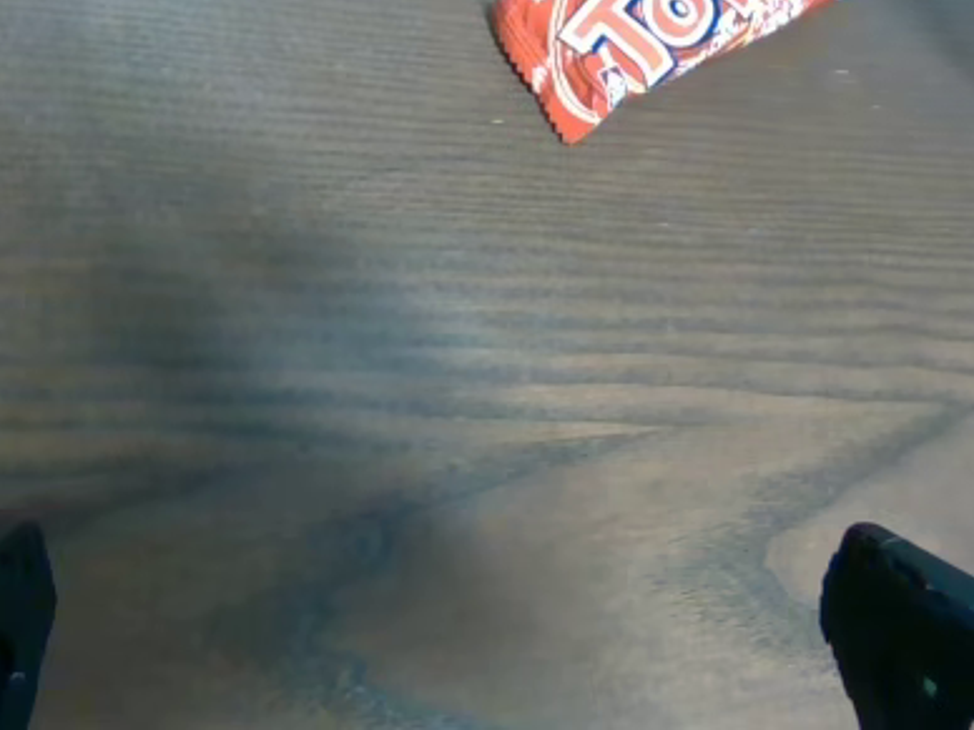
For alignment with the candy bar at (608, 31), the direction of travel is right.
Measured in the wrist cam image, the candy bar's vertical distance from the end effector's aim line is 1.2 inches up.
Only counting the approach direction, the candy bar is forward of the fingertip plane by 7.4 inches.
